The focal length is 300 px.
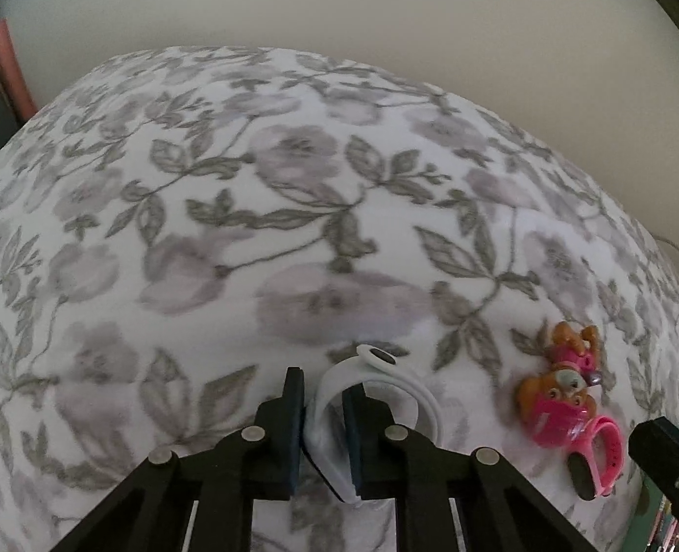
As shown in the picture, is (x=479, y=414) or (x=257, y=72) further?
(x=257, y=72)

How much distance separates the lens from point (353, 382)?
0.299 feet

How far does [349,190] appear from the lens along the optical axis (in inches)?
7.21

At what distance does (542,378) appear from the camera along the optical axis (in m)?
0.12

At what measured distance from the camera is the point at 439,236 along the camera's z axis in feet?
0.57

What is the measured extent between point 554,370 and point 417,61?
339mm

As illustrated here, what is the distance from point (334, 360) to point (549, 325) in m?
0.14

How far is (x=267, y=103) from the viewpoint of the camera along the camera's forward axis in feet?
0.74

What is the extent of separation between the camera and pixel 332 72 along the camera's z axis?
0.27m

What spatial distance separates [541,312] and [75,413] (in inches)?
10.78

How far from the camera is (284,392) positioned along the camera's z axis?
97mm

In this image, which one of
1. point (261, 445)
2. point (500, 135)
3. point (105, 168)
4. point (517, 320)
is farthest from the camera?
point (500, 135)

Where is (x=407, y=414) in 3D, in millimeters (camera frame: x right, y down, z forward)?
(32, 62, 125)

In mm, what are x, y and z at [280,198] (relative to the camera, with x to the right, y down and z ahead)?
(-35, -47, 175)

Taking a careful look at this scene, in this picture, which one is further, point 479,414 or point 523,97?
point 523,97

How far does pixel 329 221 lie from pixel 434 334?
0.08m

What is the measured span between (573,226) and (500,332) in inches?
5.91

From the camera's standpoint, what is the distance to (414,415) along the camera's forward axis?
124 millimetres

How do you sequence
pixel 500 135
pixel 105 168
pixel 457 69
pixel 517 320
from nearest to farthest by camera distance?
pixel 517 320 → pixel 105 168 → pixel 500 135 → pixel 457 69

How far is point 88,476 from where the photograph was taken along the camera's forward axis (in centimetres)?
8.5

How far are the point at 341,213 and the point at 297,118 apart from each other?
0.10m

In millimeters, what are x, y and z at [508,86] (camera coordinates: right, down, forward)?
(197, -221, 256)

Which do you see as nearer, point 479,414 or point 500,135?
point 479,414
